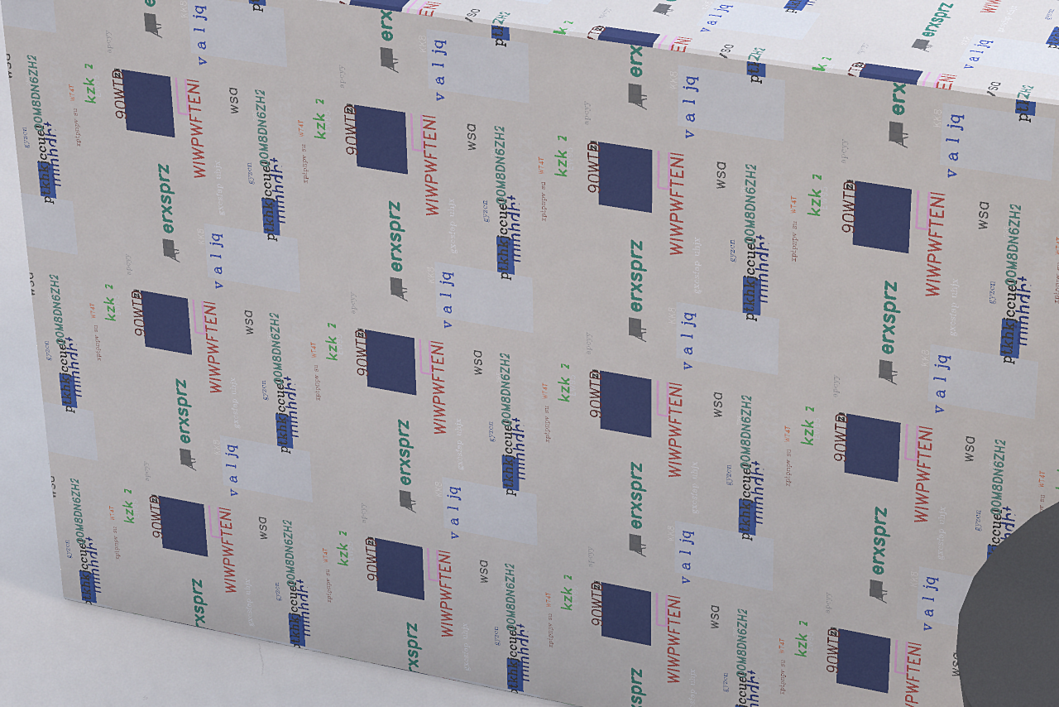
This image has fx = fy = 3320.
Camera-to-point (577, 64) range (m)? Format: JSON -> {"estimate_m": 0.738}
depth from camera for point (184, 518)
Use m. Format: JSON -> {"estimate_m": 0.844}
How far off is point (318, 64) from whoever took this picture (m)? Format: JSON -> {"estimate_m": 0.763}
What's the z-distance of point (805, 273) from the camera (m)? Format: JSON -> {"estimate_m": 0.743}
How far is point (275, 8) from me, looking through this camera (m)? Format: JSON -> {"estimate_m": 0.759}
Report the depth value at point (506, 628). Use m. Format: JSON -> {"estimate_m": 0.824}
How far off is point (326, 665) from whoever took this picture (m)? Format: JSON -> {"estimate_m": 0.846}
